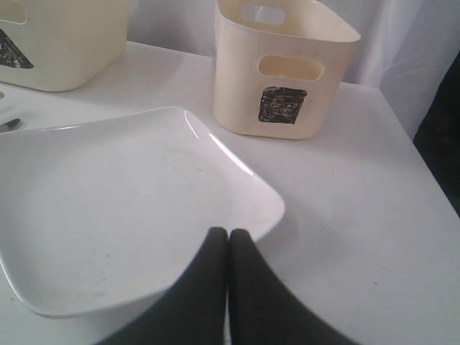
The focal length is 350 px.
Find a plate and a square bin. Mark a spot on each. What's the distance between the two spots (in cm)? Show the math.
Plate: at (108, 208), depth ≈ 35.2 cm
Square bin: at (241, 94), depth ≈ 44.6 cm
Difference in the image plane ≈ 18.7 cm
Depth difference = 44.6 − 35.2 = 9.4 cm
Distance = √(difference in the image plane² + depth difference²) = √(18.7² + 9.4²) = 20.9 cm
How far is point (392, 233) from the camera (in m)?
0.377
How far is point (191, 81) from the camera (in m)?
0.628
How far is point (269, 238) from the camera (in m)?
0.350
